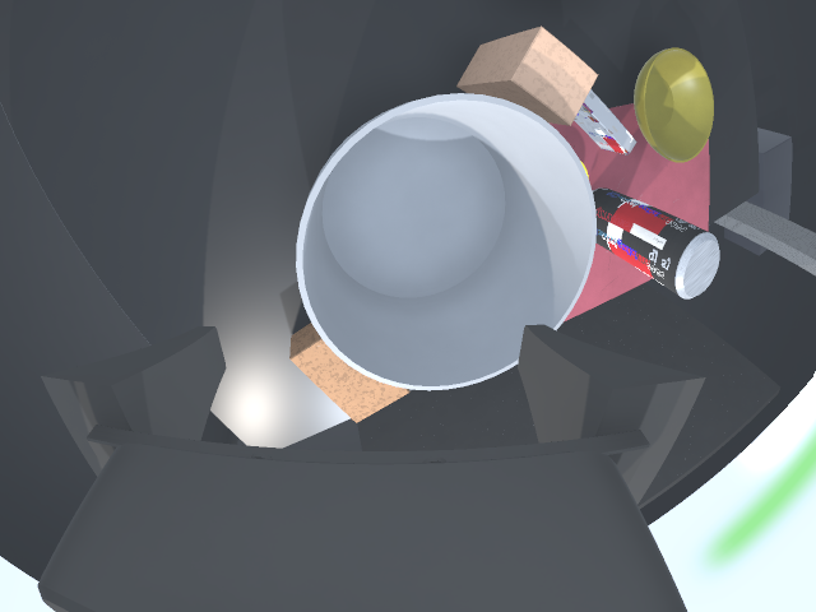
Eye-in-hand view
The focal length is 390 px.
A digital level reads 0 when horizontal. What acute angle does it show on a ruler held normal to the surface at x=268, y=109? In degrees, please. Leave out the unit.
90
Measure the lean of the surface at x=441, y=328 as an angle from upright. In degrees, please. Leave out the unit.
7
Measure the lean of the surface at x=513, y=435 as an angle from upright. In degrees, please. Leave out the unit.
0
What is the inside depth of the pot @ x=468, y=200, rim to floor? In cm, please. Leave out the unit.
10
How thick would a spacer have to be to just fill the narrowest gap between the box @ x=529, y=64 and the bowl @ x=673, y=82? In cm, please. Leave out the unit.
9
